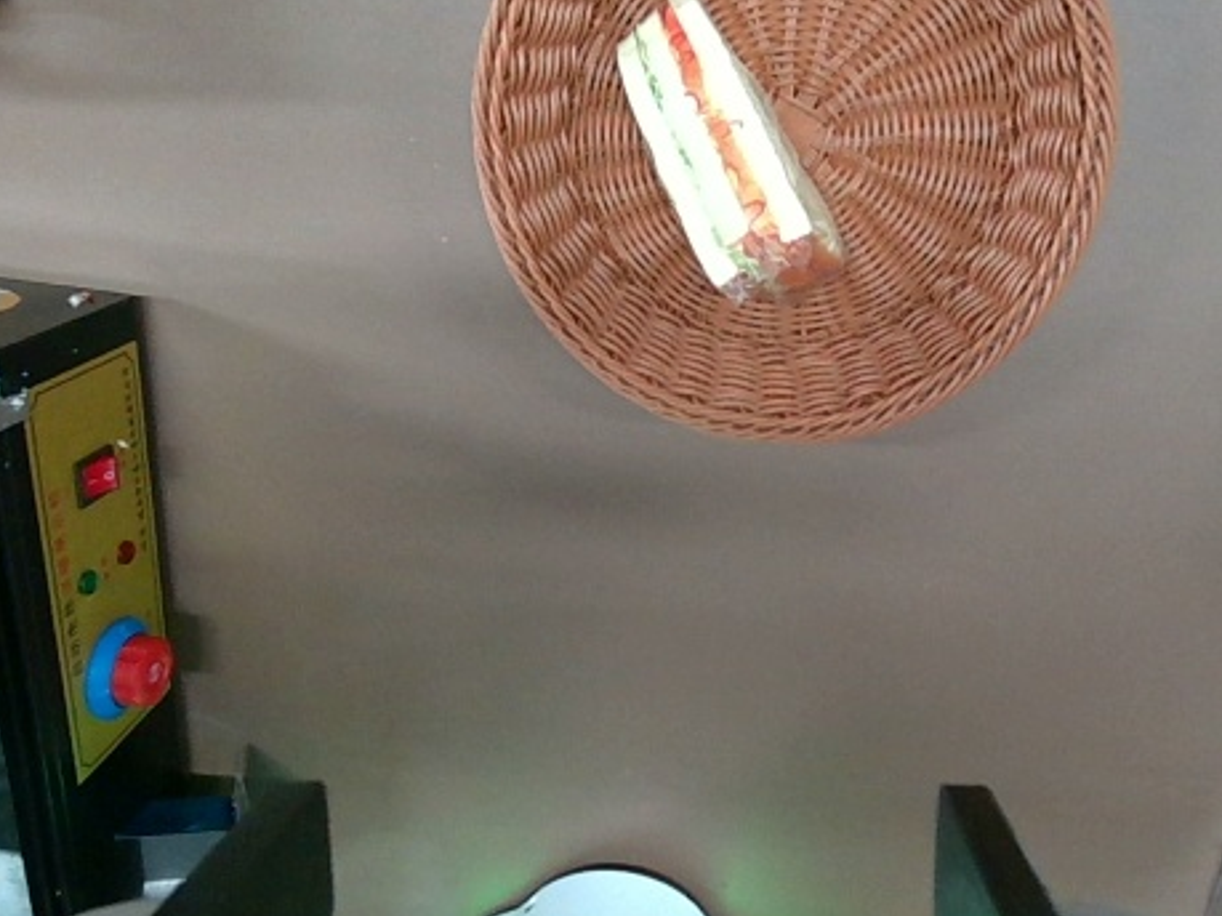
Between the sandwich and the basket, the one closer to the camera is the sandwich.
The real-world width of the sandwich is close to 6 cm.
